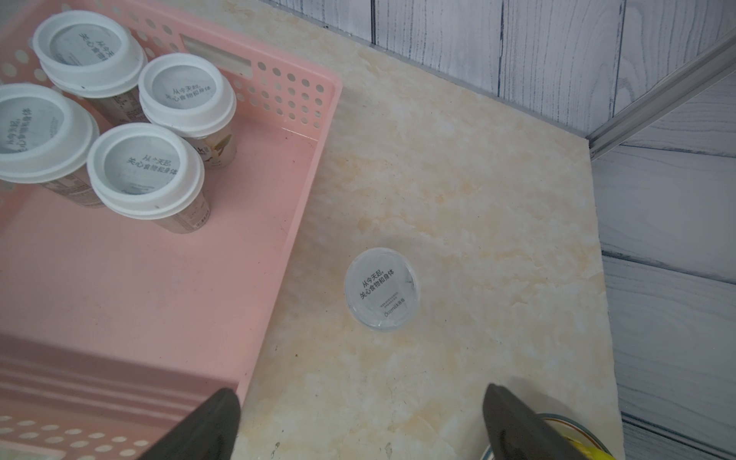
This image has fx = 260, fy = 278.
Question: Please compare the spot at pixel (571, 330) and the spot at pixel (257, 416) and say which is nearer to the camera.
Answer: The spot at pixel (257, 416)

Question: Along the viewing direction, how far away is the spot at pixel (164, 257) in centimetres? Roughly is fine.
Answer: 24 cm

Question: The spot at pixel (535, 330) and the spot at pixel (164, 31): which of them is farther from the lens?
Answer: The spot at pixel (535, 330)

